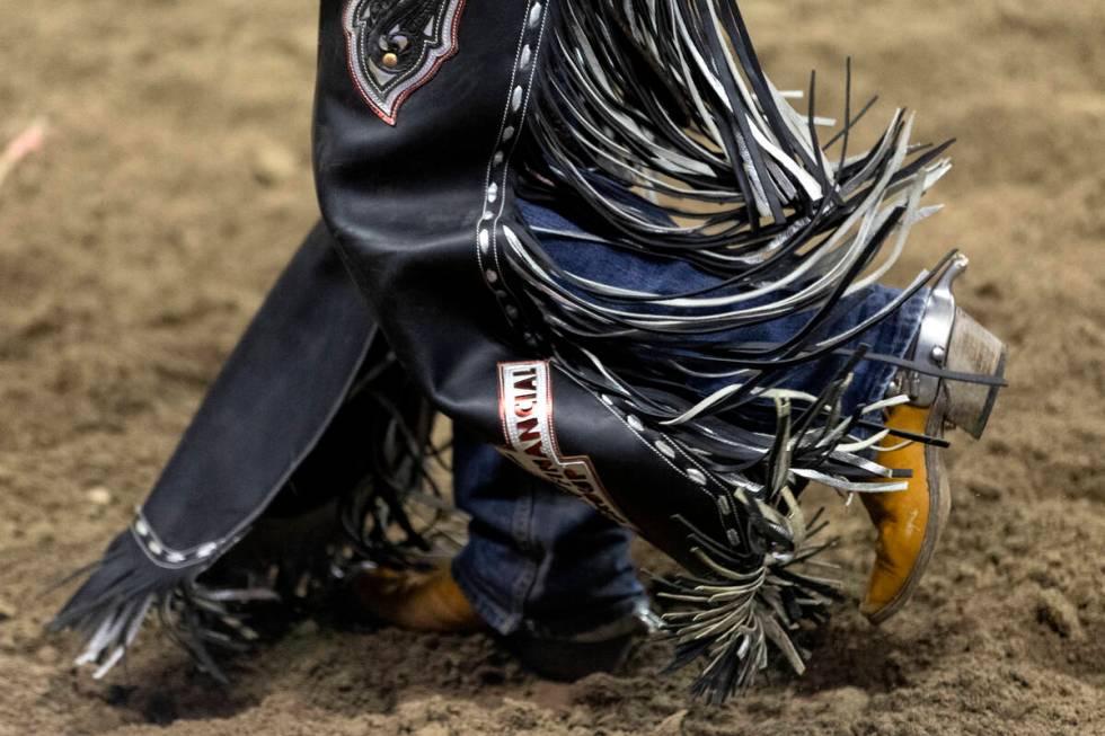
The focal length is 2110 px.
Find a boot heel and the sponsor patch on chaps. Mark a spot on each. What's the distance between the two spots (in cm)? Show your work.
Boot heel: pixel (974, 361), depth ≈ 166.2 cm
Sponsor patch on chaps: pixel (542, 435), depth ≈ 161.8 cm
Difference across the image ≈ 34.5 cm
Depth difference = 166.2 − 161.8 = 4.4 cm
Distance = √(difference across the image² + depth difference²) = √(34.5² + 4.4²) = 34.8 cm
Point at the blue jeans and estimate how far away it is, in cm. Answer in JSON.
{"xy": [560, 531], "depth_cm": 182.5}
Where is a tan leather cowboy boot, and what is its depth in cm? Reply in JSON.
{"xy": [931, 419], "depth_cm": 166.4}
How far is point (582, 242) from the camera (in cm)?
163.9
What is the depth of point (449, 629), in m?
1.986
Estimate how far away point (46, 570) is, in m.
2.086
